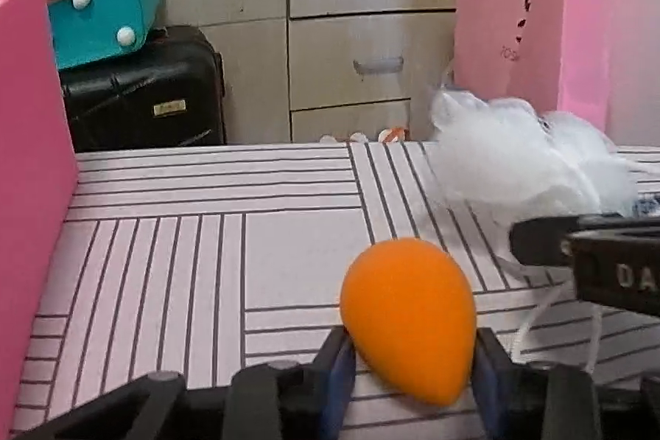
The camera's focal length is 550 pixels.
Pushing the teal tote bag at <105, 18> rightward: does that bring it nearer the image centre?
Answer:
Yes
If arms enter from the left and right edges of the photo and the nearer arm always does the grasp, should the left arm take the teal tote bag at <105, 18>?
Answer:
Yes
